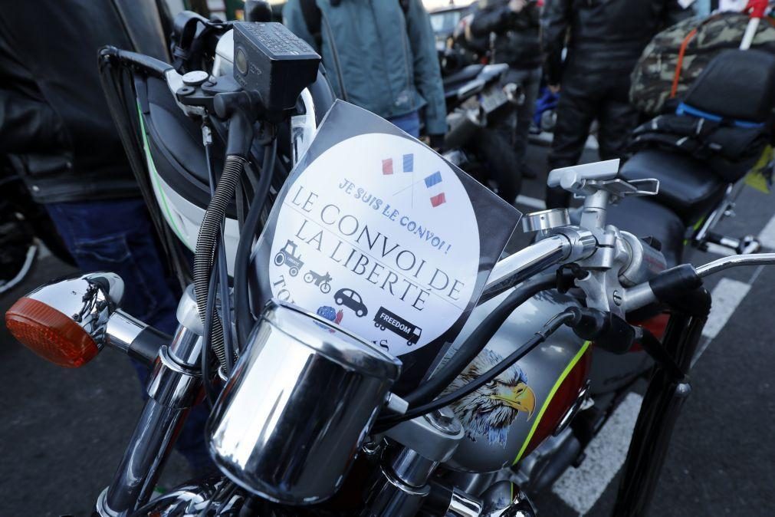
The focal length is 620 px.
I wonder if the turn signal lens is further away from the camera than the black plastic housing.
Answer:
yes
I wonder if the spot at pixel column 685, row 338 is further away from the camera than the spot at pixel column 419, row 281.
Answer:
yes
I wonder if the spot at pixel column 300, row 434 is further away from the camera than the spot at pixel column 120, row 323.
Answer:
no
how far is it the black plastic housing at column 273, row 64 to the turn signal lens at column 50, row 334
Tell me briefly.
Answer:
About 0.306 metres.
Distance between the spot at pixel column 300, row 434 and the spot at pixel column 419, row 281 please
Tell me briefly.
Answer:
Estimated: 0.146 metres.
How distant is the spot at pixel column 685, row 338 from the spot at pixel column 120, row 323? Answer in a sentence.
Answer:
It comes to 0.607 metres.
